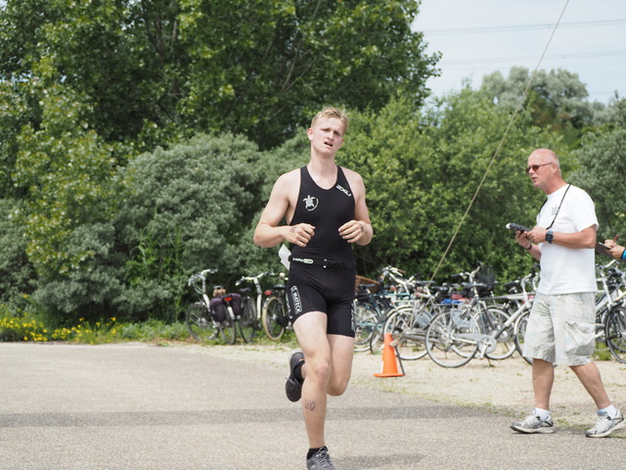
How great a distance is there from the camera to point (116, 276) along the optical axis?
19.4m

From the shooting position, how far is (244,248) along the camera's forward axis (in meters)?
19.8

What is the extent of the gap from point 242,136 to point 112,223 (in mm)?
3999

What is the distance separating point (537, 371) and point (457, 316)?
6075 millimetres

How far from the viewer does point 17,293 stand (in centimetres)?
2172

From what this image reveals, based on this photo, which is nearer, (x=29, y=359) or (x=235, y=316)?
(x=29, y=359)

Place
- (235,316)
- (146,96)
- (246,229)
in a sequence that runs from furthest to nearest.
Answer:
(146,96) → (246,229) → (235,316)

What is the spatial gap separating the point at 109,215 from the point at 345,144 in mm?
5282

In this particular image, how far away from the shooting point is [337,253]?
16.8 ft

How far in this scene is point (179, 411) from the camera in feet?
26.1

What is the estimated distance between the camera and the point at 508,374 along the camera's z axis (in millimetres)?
11406

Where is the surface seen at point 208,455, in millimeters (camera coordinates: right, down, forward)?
(-651, 1379, 5762)

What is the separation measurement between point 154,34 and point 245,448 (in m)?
22.7

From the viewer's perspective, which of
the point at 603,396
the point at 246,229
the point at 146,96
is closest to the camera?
the point at 603,396

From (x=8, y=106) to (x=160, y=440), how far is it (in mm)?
19474

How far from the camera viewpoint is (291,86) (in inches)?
1041

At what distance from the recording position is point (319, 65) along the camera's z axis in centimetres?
2631

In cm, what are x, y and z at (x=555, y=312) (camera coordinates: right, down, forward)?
(173, 55, 657)

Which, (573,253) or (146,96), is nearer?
(573,253)

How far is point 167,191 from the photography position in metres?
19.6

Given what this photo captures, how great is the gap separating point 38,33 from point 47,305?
10741 mm

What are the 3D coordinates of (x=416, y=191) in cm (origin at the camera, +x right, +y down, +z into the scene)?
(220, -93, 1967)

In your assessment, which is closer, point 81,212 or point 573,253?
point 573,253
